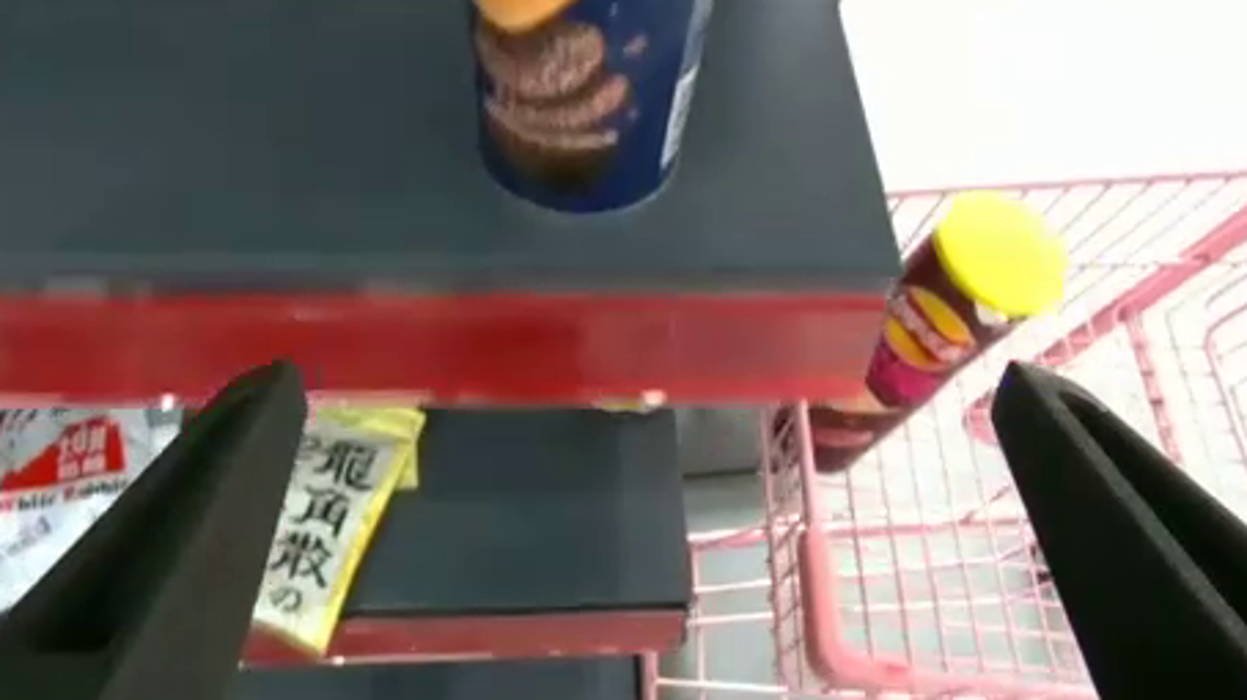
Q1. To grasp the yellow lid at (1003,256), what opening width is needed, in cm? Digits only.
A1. 6.7

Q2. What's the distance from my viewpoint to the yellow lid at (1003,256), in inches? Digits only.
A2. 17.2

